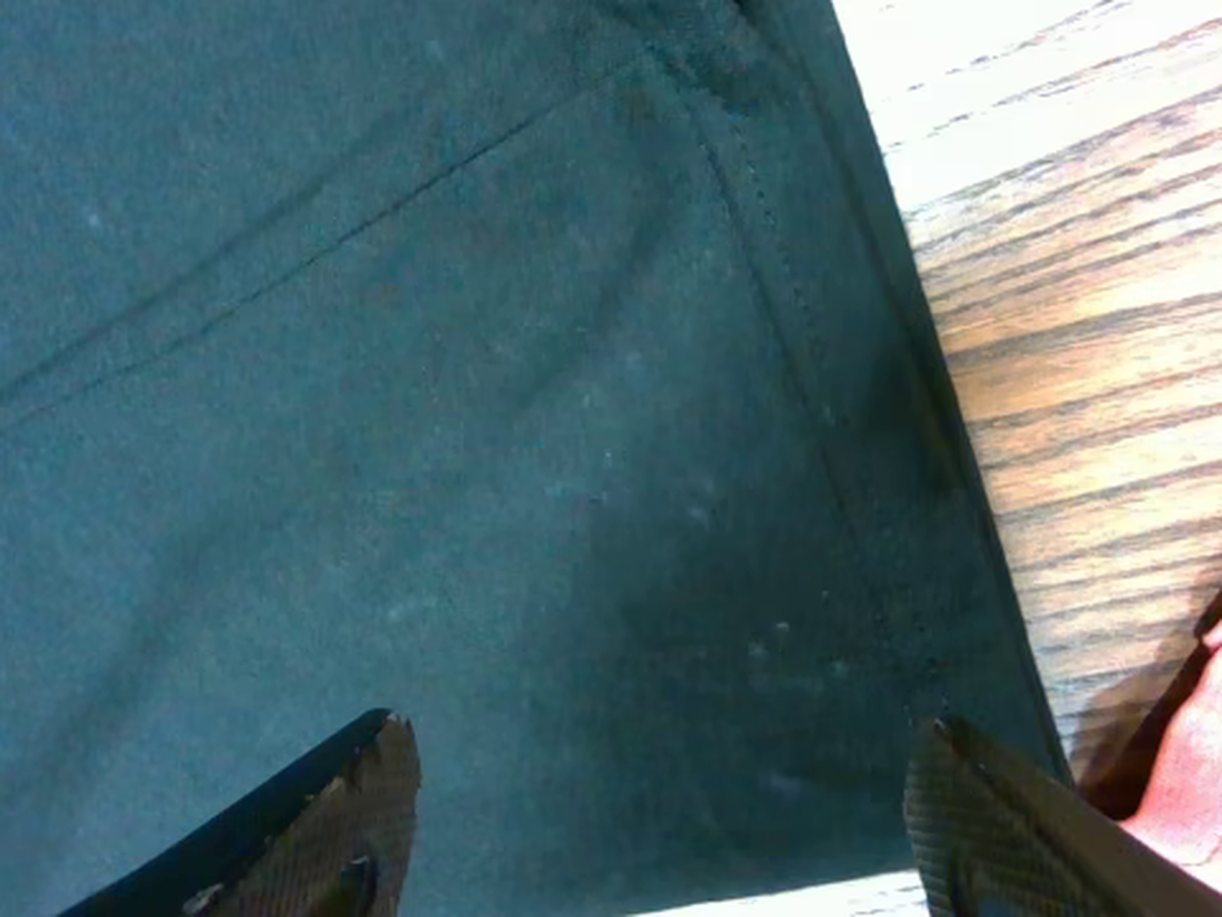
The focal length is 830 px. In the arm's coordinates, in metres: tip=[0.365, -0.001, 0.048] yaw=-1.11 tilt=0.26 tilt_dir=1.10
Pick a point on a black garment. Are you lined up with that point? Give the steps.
Black garment: pixel (403, 398)
Spot straight below the gripper: (710, 577)
Gap right in the picture ~ -0.058 m
Gap up in the picture ~ 0.031 m
Picture right, in the arm's axes = (cos(yaw), sin(yaw)) = (cos(-1.11), sin(-1.11)) = (0.445, -0.896)
Picture up, in the arm's axes = (-sin(yaw), cos(yaw)) = (0.896, 0.445)
Move = gap right * picture right + gap up * picture up = -0.058 * (0.445, -0.896) + 0.031 * (0.896, 0.445) = (0.002, 0.066) m
New position = tip + move = (0.365, -0.001) + (0.002, 0.066) = (0.367, 0.065) m
Length of the move = sqrt(0.002**2 + 0.066**2) = 0.066 m
Lined up (within 0.02 m)? 0.066 >= 0.02, so no
